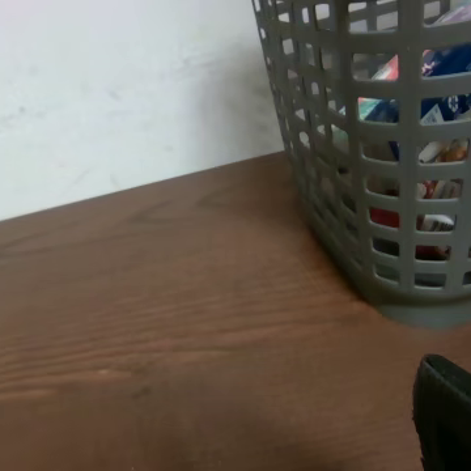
the basket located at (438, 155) distance (gripper tips) (centimetres): 21
